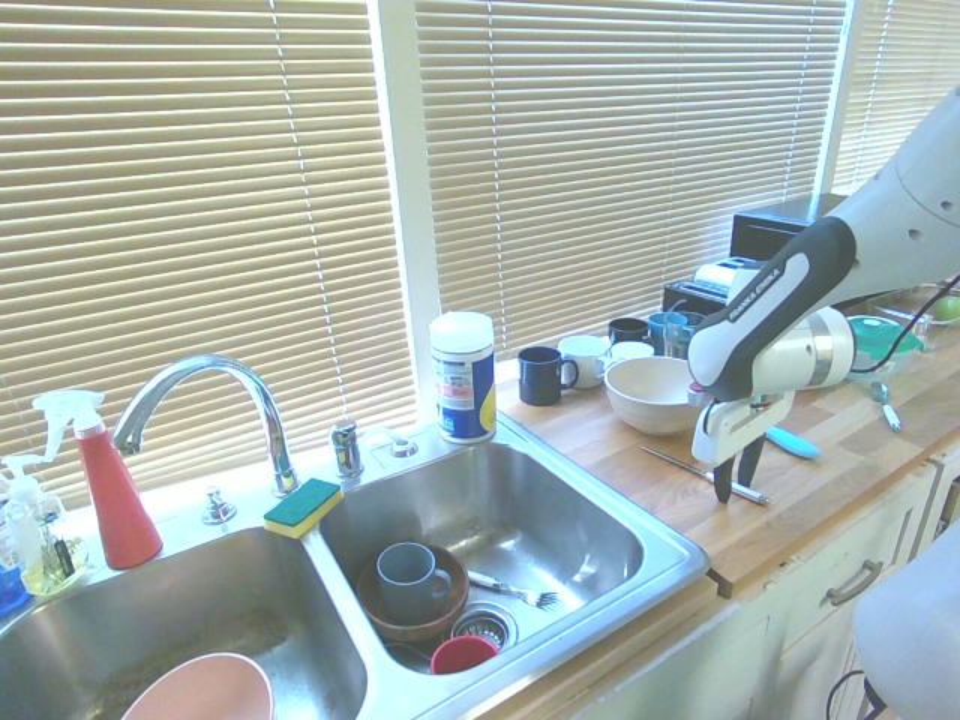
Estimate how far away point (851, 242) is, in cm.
48.8
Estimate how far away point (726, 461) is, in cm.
80.2
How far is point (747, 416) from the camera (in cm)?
79.1
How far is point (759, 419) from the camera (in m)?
0.812
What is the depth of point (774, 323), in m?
0.560
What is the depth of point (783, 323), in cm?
55.5
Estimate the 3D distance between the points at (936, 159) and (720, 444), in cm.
42.1
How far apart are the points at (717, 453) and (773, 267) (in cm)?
29.4
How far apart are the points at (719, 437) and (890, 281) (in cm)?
31.0
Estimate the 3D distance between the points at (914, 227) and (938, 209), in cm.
2.1
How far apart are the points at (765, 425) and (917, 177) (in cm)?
45.7
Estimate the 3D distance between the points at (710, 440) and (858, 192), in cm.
35.6
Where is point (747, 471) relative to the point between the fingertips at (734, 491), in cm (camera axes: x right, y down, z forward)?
2.4, -2.7, 0.8
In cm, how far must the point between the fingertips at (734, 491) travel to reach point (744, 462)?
4.6
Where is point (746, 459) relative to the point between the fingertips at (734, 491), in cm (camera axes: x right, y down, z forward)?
1.9, -4.6, 0.4
